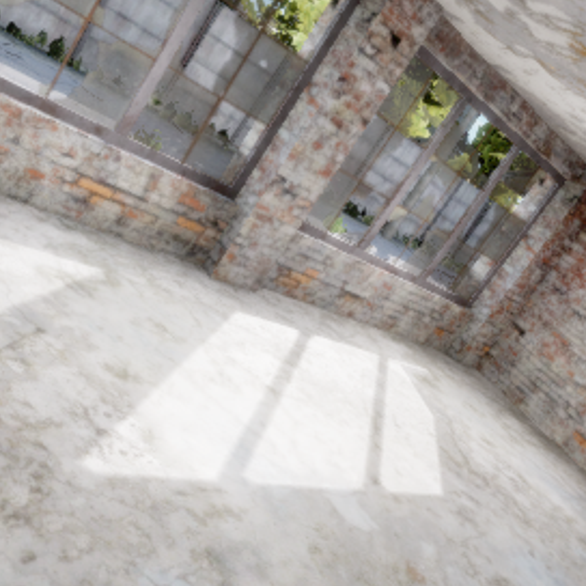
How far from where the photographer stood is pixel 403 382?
731 cm

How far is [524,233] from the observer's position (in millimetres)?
9337

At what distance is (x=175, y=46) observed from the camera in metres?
5.49

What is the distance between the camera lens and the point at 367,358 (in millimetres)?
7275

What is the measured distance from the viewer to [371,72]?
20.2 feet

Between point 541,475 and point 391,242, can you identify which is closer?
point 541,475

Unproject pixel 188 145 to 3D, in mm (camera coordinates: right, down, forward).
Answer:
(-2852, -4110, 19435)

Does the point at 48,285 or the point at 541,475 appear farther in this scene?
the point at 541,475

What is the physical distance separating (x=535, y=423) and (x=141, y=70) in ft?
53.0

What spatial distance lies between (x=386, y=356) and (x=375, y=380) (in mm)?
1024

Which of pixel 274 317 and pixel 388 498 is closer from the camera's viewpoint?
pixel 388 498

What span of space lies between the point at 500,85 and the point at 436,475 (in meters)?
4.28

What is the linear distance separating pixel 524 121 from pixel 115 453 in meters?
6.34

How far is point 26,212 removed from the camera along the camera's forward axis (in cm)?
538

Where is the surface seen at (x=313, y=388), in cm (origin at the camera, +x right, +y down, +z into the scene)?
(18, 79, 565)

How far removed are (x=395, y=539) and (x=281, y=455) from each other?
881 mm

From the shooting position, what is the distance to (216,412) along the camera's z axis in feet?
14.3

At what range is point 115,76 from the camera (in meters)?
20.4

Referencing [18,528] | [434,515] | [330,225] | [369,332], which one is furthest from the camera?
[330,225]

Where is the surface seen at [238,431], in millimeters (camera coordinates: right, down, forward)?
(-328, 863, 4301)

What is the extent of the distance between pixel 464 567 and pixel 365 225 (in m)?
23.6

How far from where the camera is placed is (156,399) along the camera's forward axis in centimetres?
408

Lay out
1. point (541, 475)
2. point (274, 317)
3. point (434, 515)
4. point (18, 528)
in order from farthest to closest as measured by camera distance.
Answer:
point (541, 475)
point (274, 317)
point (434, 515)
point (18, 528)
